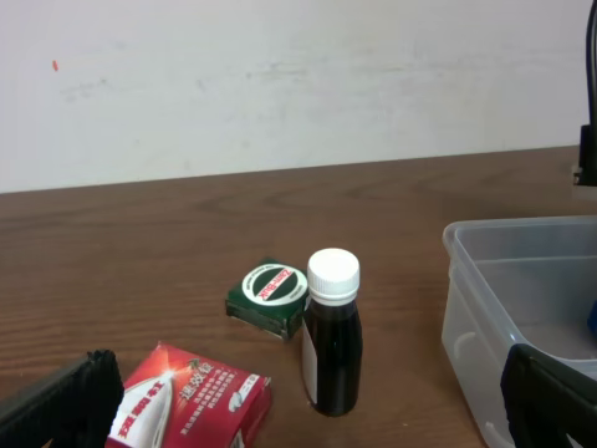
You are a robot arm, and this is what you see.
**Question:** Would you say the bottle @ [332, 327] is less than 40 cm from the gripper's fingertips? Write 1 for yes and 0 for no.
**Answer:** 1

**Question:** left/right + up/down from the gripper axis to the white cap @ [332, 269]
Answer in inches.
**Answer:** Right by 0.7 in, down by 1.9 in

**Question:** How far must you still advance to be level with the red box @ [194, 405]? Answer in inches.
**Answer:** Approx. 3.8 in

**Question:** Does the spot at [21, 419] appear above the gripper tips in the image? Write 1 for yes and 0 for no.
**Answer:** 0

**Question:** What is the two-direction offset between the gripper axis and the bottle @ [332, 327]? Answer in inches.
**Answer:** Right by 0.7 in, down by 3.3 in

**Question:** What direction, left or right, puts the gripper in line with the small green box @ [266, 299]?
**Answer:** Left

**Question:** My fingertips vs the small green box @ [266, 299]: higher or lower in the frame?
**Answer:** Lower

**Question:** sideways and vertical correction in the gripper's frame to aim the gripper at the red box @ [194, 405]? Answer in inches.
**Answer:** Left by 2.5 in, down by 5.1 in

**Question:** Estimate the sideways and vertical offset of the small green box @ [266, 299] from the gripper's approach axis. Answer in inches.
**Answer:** Left by 1.1 in, down by 5.1 in

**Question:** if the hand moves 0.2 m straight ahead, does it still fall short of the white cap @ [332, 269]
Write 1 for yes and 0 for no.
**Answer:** 0

